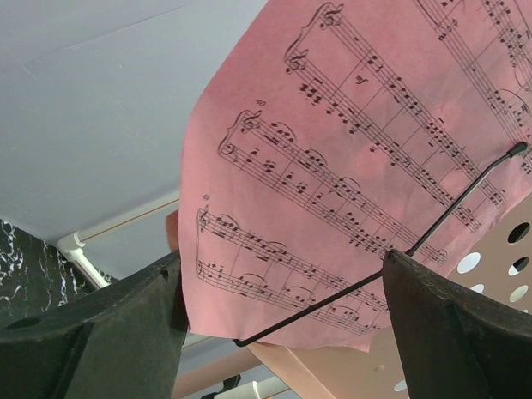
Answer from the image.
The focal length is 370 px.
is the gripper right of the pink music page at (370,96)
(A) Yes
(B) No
B
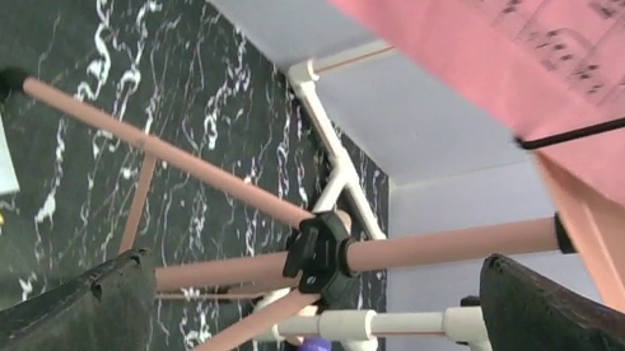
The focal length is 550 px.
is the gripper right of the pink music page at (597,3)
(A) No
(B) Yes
A
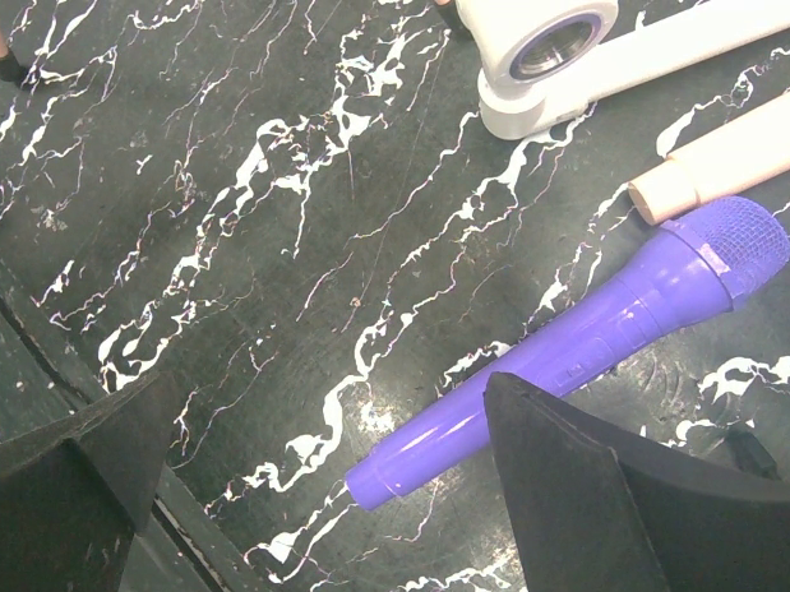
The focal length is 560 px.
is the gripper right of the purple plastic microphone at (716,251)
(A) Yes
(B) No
B
